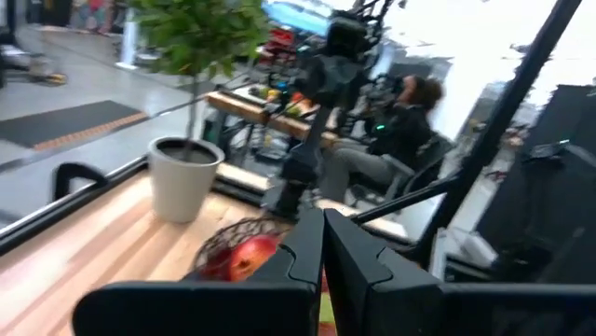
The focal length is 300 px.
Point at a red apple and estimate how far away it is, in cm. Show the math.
Position in the image: (253, 252)
Edge pixels: (230, 273), (271, 236)
Apparent size = √((271 − 230)² + (273 − 236)²) = 55 px
Real size ≈ 6.7 cm
Distance = focal length × real size ÷ apparent size = 300 × 6.7 ÷ 55 = 36.5 cm
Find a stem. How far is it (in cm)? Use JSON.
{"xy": [191, 124], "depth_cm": 56.4}
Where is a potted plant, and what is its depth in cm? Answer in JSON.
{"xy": [199, 32], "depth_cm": 43.1}
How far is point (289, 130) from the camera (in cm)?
170.6
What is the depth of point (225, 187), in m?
0.772
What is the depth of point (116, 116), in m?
3.111
